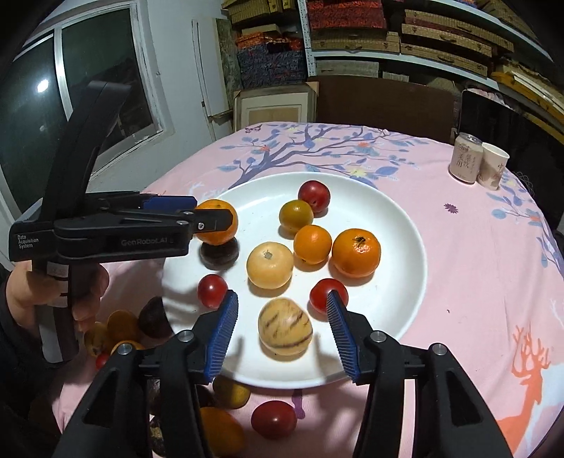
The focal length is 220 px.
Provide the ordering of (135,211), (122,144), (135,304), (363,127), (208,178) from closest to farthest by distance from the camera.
(135,211), (135,304), (208,178), (363,127), (122,144)

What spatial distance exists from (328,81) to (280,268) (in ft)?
4.391

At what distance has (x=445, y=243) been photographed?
213mm

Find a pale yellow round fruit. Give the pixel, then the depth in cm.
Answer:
(270, 265), 17.9 cm

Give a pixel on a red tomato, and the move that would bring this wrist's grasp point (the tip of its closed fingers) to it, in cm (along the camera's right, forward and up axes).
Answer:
(273, 419), offset (-0.7, -2.7, -7.7)

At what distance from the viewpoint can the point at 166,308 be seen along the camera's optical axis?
16.1cm

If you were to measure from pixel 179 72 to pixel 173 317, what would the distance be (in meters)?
1.529

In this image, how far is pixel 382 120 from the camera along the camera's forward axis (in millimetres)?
1028

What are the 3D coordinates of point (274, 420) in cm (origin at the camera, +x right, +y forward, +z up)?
(-0.6, 10.2, -11.3)

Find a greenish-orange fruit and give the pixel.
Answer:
(296, 216)

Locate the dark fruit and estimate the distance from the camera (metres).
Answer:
(219, 254), 0.213 metres

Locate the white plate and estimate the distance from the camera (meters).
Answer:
(402,226), 0.202 meters

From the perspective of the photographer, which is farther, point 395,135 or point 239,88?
point 239,88

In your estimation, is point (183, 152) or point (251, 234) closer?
point (251, 234)

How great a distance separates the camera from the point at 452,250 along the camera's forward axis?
0.204m

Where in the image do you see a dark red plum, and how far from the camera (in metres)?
(314, 196), 0.242 metres

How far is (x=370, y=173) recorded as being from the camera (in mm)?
346

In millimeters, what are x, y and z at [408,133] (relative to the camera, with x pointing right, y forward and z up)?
(719, 990, 614)

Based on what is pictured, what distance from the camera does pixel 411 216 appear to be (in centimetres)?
25.6

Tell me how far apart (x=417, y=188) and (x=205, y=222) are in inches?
12.77

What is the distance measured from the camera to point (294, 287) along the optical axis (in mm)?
197

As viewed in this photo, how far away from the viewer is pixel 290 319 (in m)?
0.137

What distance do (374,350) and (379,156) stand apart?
41.7 cm
